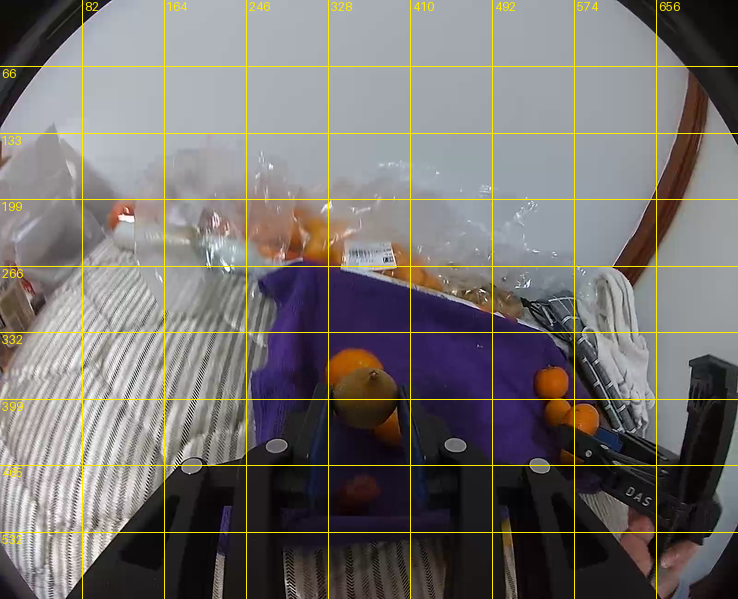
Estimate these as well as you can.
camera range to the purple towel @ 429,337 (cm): 27.7
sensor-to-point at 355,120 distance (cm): 28.9
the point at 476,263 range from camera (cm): 35.3
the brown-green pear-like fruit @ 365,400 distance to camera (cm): 10.6
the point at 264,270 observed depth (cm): 23.8
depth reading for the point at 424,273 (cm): 32.8
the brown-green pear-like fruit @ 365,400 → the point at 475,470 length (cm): 5.1
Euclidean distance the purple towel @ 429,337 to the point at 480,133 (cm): 29.0
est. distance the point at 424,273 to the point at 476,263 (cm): 8.4
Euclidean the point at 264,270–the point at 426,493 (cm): 22.1
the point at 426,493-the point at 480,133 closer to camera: point at 426,493
